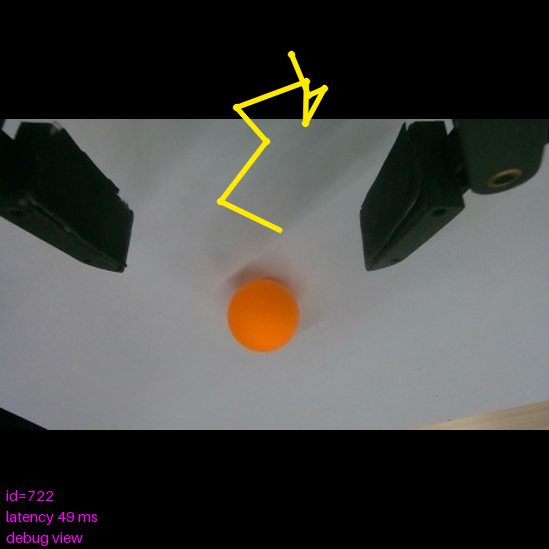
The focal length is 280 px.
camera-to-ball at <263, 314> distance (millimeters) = 143
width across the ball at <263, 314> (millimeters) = 38
